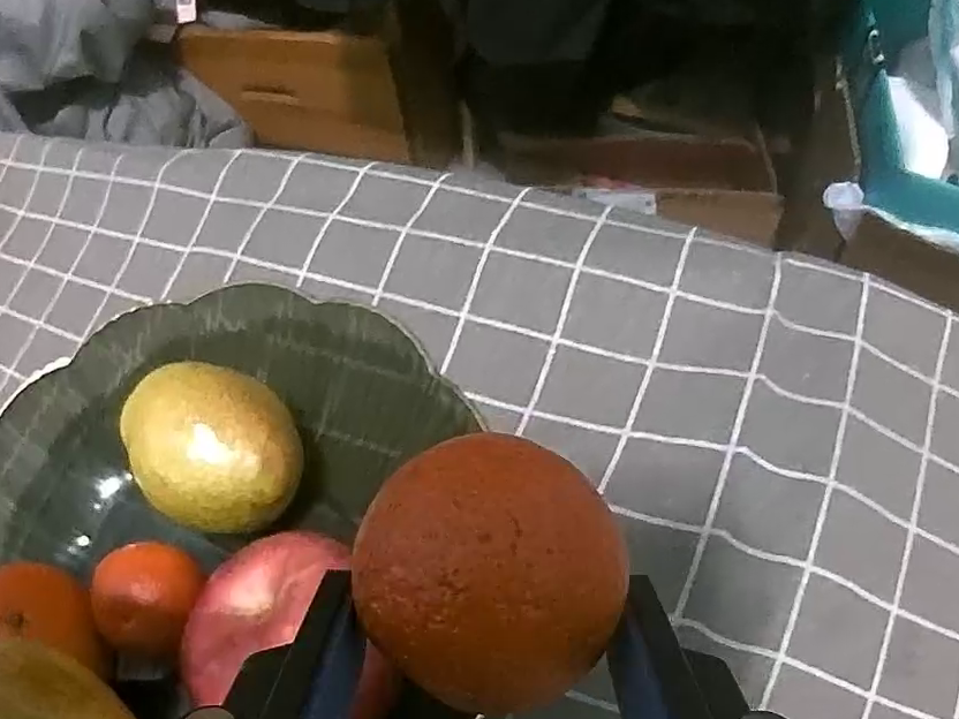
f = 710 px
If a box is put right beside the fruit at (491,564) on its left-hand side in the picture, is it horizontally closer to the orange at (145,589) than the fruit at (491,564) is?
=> yes
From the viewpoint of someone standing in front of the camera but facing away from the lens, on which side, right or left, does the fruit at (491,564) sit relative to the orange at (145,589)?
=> right
